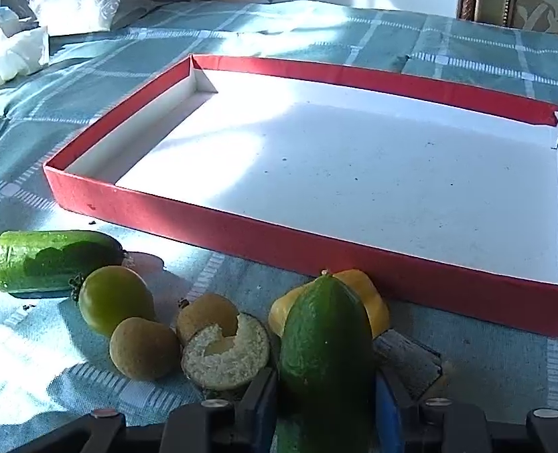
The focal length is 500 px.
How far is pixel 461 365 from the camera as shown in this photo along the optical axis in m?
0.21

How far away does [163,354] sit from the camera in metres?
0.20

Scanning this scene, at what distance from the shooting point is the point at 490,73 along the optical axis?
17.71 inches

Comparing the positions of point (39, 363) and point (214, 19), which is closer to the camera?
point (39, 363)

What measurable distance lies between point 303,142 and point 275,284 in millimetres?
131

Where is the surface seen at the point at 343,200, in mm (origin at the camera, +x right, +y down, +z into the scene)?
(38, -16, 299)

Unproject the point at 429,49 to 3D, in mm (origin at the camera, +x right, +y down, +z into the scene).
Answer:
(158, -193, 498)

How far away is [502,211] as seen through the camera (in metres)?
0.28

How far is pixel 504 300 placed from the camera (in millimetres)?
205

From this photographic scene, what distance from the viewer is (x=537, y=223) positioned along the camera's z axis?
0.893ft

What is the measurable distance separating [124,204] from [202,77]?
0.617ft

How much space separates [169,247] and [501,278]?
0.18 meters

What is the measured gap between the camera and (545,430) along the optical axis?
7.4cm

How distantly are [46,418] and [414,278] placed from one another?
0.587 feet

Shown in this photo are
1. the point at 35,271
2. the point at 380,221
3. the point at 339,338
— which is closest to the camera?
the point at 339,338

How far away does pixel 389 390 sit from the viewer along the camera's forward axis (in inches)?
4.41

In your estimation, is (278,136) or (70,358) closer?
(70,358)

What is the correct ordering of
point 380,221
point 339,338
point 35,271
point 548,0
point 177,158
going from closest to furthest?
point 339,338 → point 35,271 → point 380,221 → point 177,158 → point 548,0

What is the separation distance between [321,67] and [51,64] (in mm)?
358

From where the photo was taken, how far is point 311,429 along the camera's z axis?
0.13 meters

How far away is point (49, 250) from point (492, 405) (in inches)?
8.83

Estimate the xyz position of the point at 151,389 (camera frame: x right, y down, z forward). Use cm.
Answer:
(-5.7, 7.0, 20.6)

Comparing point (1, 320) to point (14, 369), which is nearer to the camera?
point (14, 369)
